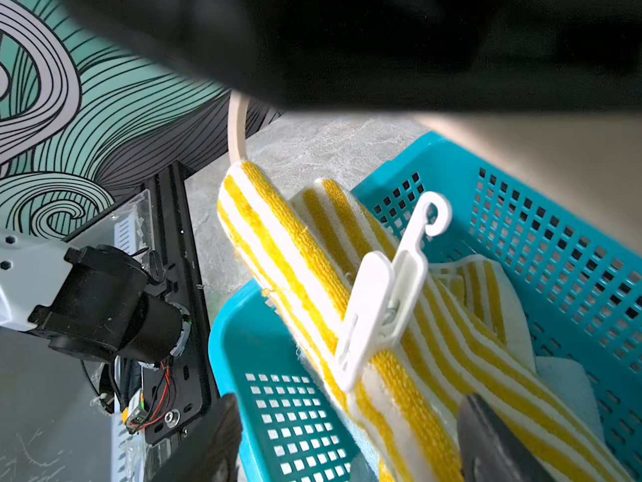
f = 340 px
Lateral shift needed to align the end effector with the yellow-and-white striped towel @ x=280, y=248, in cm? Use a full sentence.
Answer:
Lining my fingers up with the yellow-and-white striped towel @ x=280, y=248 takes a sideways move of 3.0 centimetres left.
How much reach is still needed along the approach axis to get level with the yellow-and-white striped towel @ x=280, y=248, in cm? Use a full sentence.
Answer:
The approach-axis offset between the TCP and the yellow-and-white striped towel @ x=280, y=248 is 7.0 centimetres.
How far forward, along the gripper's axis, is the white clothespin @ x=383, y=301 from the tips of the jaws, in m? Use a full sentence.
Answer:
The axial distance from the jaws to the white clothespin @ x=383, y=301 is 0.024 metres.
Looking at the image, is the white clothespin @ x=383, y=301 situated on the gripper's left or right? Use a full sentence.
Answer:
The side of the gripper that the white clothespin @ x=383, y=301 is on is the right.
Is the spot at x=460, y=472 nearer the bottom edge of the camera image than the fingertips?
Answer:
Yes.
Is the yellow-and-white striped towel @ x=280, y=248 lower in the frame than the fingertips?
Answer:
No.
